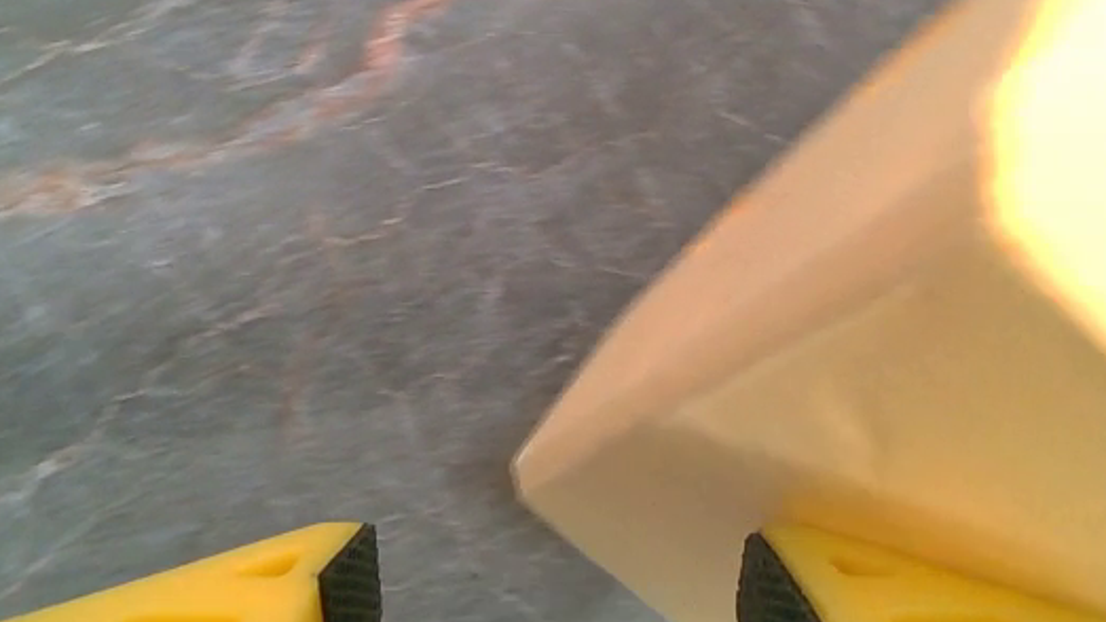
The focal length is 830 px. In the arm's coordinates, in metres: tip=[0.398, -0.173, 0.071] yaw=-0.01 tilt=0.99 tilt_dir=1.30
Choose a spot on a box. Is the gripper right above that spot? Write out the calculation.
Box: at (880, 358)
Spot straight below the gripper: (442, 606)
Offset right in the image ≈ 0.011 m
Offset up in the image ≈ 0.010 m
Image right, in the arm's axes = (cos(yaw), sin(yaw)) = (cos(-0.01), sin(-0.01)) = (1.000, -0.010)
Image up, in the arm's axes = (-sin(yaw), cos(yaw)) = (0.010, 1.000)
Move = offset right × image right + offset up × image up = 0.011 × (1.000, -0.010) + 0.010 × (0.010, 1.000) = (0.011, 0.010) m
Goal = tip + move = (0.398, -0.173) + (0.011, 0.010) = (0.409, -0.163) m
Length of the move = √(0.011² + 0.010²) = 0.015 m
Lined up (within 0.02 m)? 0.015 < 0.02, so yes
